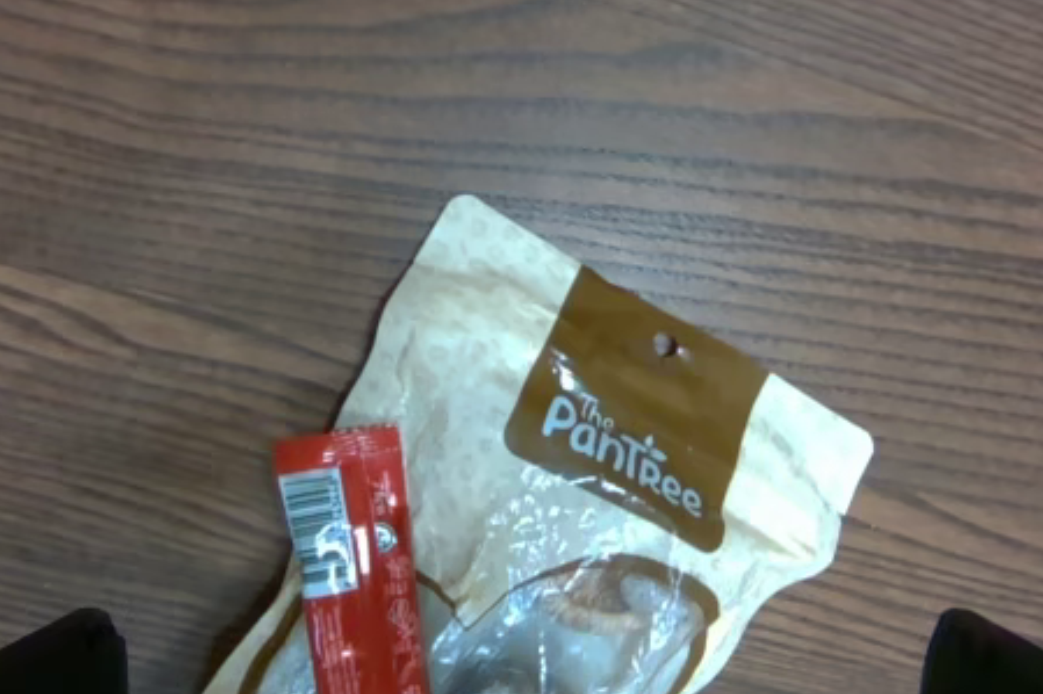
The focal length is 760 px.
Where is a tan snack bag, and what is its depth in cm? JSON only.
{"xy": [635, 474], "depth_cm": 20.7}
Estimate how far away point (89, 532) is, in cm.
21.2
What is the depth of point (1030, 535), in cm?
25.4
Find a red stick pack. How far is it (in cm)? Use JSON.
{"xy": [340, 470], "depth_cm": 19.9}
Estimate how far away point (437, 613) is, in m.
0.205
